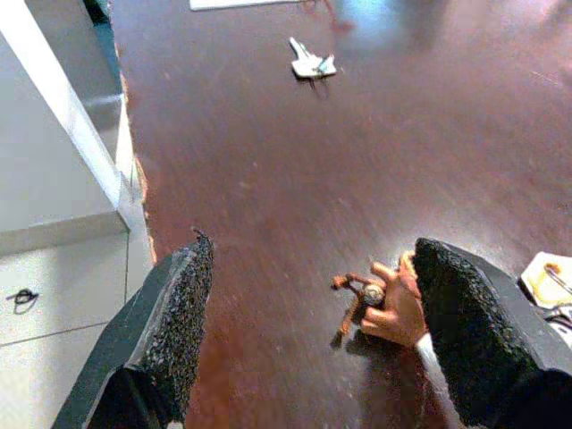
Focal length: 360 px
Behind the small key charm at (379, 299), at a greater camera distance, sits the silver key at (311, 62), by 4.2 inches.
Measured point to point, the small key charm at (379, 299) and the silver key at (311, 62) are 6.7 inches apart.
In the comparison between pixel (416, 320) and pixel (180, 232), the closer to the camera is pixel (416, 320).
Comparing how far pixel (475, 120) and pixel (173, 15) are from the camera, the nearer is pixel (475, 120).
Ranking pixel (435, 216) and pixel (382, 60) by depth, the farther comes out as pixel (382, 60).
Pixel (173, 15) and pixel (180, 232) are 8.7 inches apart.
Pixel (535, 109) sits 7.9 inches from the camera.
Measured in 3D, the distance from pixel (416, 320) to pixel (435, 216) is 2.1 inches.
